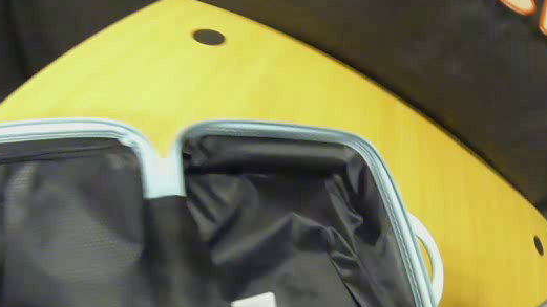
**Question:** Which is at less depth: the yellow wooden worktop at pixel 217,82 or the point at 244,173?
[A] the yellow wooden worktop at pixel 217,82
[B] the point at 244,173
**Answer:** [B] the point at 244,173

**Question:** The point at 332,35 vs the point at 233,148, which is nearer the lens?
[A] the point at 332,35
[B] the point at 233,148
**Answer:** [B] the point at 233,148

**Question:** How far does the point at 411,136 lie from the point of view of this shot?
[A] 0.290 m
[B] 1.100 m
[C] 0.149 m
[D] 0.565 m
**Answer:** [D] 0.565 m

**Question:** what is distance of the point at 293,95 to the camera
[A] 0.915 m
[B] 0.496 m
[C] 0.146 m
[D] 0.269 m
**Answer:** [B] 0.496 m

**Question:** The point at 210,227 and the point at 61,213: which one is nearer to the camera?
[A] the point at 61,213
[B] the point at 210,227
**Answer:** [A] the point at 61,213

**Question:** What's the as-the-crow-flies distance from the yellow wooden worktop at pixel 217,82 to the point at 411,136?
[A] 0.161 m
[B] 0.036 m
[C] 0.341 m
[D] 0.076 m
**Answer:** [C] 0.341 m

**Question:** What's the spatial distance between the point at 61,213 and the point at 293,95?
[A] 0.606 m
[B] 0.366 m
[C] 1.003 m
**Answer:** [B] 0.366 m

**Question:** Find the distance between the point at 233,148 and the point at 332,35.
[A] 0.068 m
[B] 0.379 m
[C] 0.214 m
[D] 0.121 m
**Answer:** [B] 0.379 m

